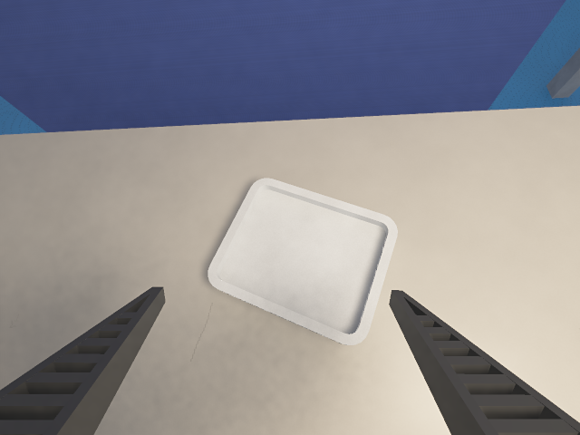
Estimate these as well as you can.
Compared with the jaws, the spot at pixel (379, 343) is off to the right.
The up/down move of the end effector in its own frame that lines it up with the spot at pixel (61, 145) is 0.041 metres up.
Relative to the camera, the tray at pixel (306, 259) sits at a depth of 0.208 metres.
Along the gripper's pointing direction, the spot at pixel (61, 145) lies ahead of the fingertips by 0.182 metres.
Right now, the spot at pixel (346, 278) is 0.085 metres from the gripper tips.
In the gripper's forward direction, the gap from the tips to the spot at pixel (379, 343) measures 0.035 metres.
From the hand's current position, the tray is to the right.
